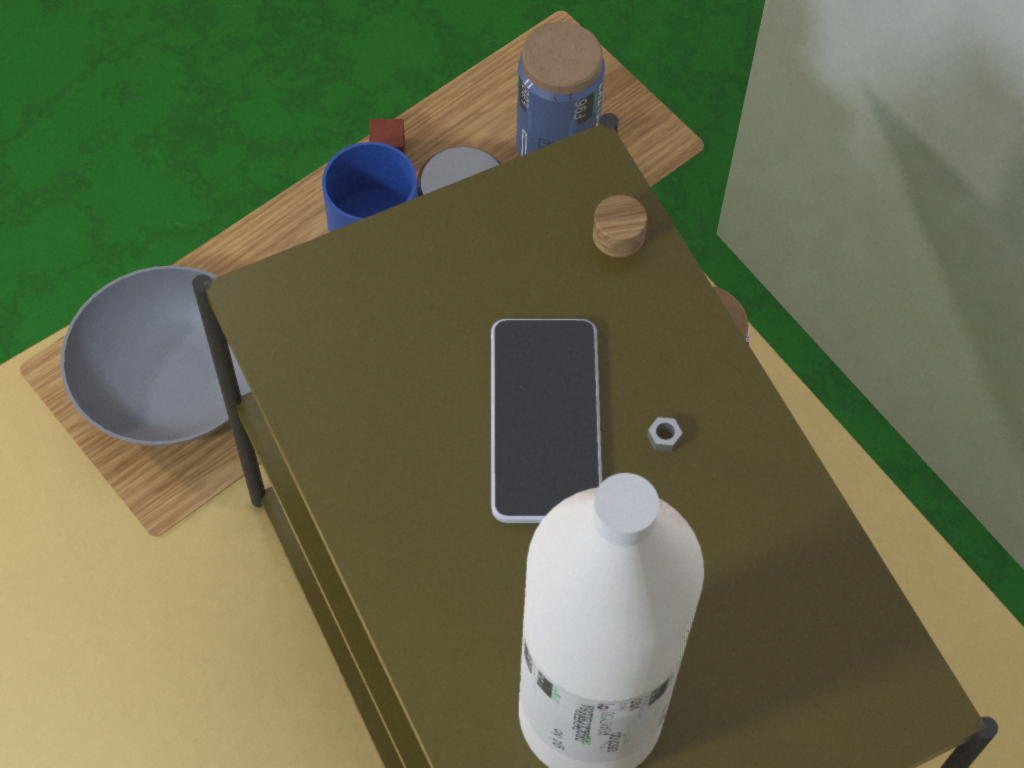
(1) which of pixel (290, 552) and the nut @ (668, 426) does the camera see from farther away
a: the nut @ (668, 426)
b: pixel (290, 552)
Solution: b
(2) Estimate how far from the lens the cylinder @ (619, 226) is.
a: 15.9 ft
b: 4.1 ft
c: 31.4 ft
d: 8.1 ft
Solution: b
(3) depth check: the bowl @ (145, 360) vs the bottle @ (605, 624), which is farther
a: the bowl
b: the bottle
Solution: a
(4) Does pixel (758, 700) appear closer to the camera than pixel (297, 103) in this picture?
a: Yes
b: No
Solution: a
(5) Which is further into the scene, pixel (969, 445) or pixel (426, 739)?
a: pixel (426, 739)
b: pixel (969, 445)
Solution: b
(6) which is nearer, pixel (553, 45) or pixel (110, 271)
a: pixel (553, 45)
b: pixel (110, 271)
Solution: a
